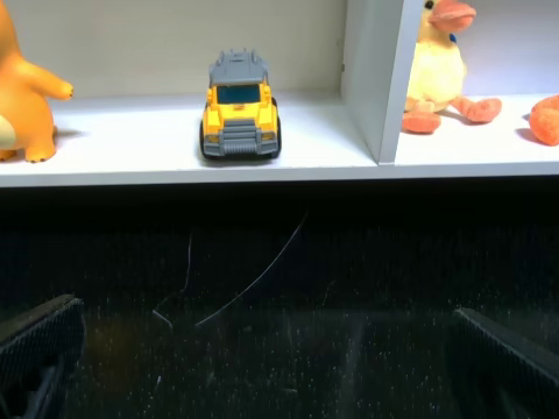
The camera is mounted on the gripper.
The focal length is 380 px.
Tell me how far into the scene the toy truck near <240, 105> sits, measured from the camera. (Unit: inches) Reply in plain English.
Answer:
The toy truck near <240, 105> appears at a camera distance of 10.9 inches.
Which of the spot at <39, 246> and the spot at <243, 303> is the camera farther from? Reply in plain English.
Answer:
Measured from the camera, the farther of the spot at <39, 246> and the spot at <243, 303> is the spot at <39, 246>.
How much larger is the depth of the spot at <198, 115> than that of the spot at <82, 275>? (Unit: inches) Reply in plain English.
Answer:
The depth gap between the spot at <82, 275> and the farther spot at <198, 115> is 2.5 inches.
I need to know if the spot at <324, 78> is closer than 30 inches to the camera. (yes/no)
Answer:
yes
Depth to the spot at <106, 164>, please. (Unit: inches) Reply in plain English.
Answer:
The distance between the camera and the spot at <106, 164> comes out to 11.8 inches.
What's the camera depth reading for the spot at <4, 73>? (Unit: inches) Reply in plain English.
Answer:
From the look of it, the spot at <4, 73> is 10.6 inches from the camera.
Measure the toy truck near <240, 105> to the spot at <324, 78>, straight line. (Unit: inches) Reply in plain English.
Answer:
The distance from the toy truck near <240, 105> to the spot at <324, 78> is 7.8 inches.
